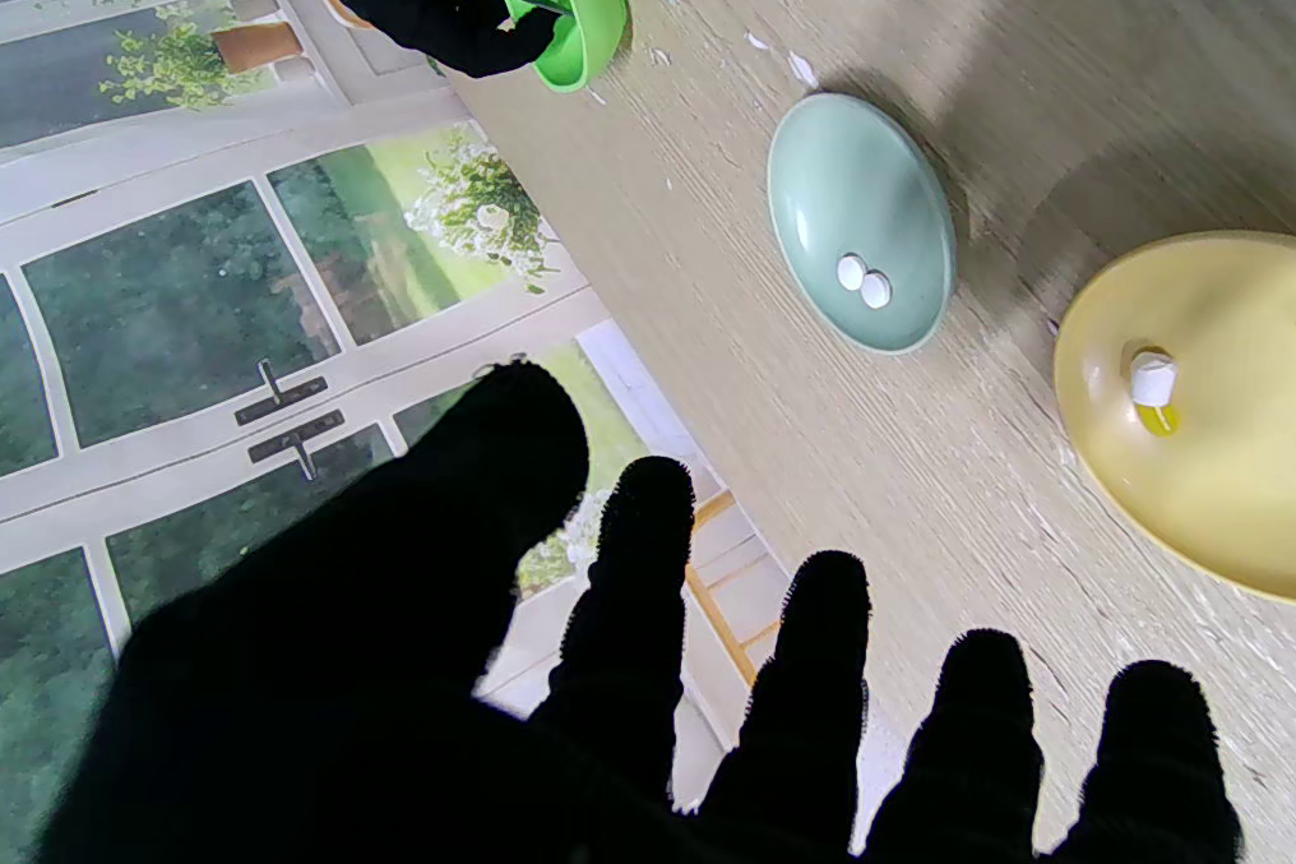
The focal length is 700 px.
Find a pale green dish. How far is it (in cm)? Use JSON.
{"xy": [855, 192], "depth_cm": 24.1}
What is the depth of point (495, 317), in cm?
69.7
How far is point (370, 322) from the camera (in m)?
0.673
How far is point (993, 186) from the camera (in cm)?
19.9
